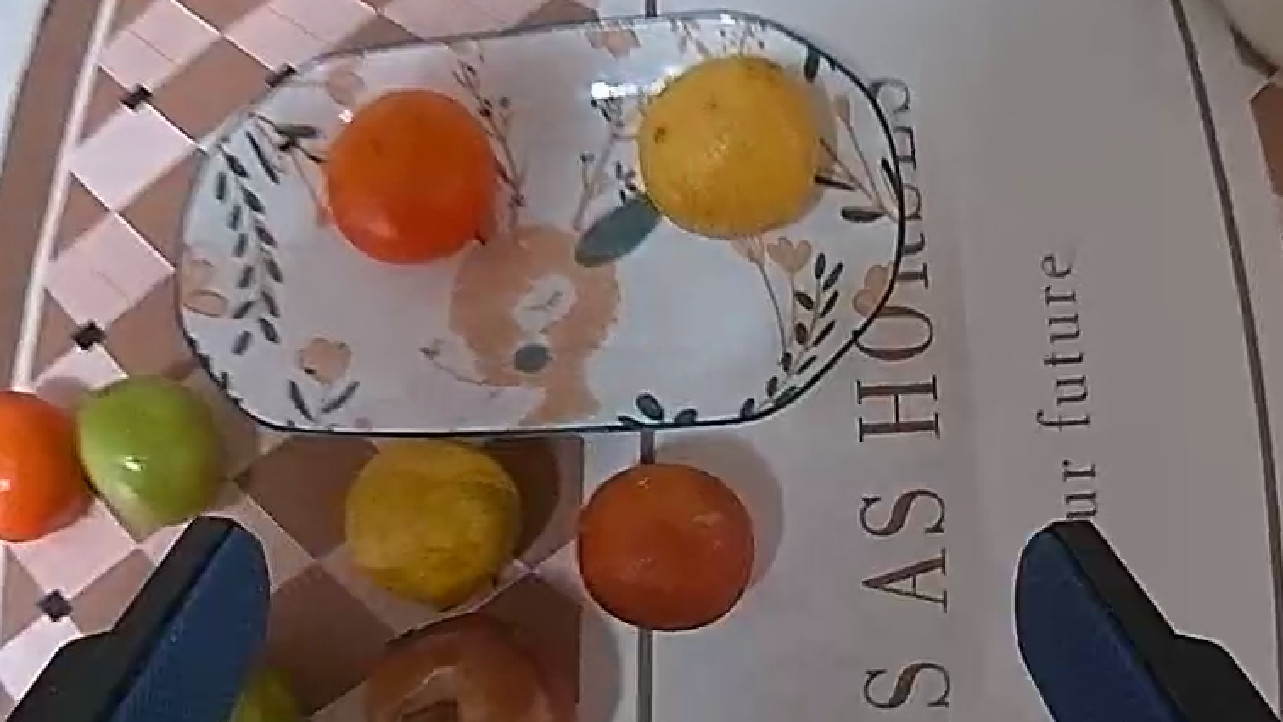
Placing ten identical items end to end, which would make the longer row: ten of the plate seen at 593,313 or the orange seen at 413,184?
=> the plate
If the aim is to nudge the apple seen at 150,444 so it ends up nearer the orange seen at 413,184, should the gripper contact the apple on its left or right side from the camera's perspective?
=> left
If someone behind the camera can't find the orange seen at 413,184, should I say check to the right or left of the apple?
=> right
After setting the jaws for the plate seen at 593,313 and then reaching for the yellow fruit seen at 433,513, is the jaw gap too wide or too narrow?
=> too wide
